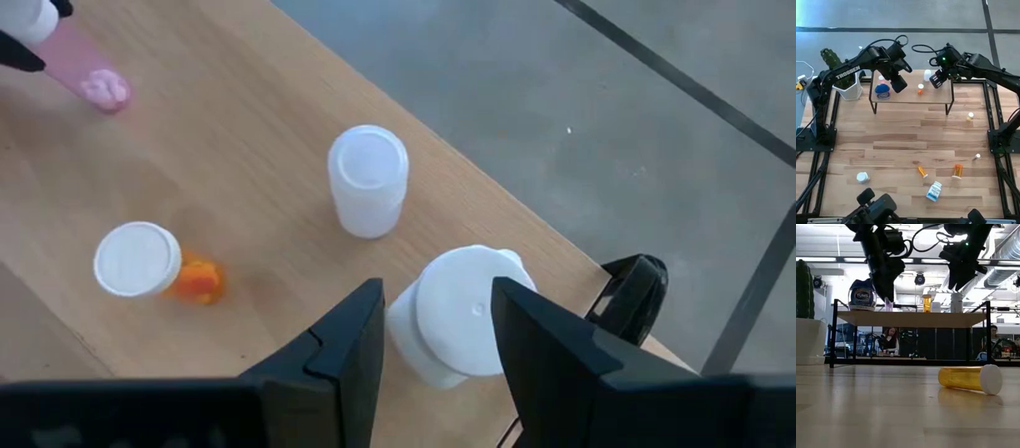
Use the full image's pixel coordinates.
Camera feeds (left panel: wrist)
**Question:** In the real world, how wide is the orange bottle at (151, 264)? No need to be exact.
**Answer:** 2 cm

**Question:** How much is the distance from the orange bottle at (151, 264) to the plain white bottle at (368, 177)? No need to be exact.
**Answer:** 8 cm

